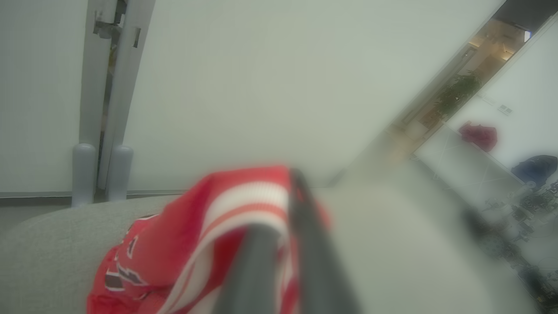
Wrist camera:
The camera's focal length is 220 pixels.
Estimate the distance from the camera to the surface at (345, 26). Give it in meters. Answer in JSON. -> {"estimate_m": 0.534}
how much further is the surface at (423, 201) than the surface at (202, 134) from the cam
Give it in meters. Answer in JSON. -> {"estimate_m": 1.629}
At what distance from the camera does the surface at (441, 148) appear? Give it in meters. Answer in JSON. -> {"estimate_m": 3.010}
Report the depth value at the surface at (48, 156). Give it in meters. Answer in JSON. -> {"estimate_m": 0.438}
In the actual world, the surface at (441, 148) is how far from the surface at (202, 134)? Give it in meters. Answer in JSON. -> {"estimate_m": 3.506}
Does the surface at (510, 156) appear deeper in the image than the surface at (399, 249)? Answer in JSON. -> {"estimate": true}
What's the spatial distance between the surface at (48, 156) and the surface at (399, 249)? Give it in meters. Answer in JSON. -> {"estimate_m": 0.833}
